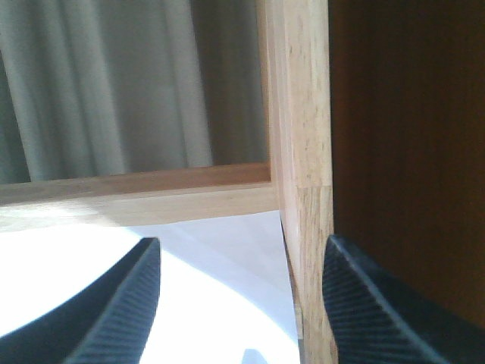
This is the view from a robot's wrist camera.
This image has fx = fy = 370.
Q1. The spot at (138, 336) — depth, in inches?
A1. 4 in.

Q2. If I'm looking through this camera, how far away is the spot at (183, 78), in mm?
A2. 555 mm.

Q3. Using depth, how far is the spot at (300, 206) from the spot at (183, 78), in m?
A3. 0.44 m.

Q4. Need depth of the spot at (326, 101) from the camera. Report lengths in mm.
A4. 148 mm.

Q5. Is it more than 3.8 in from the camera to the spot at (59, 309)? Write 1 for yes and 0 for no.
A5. 0

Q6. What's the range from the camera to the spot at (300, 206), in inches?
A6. 6 in.

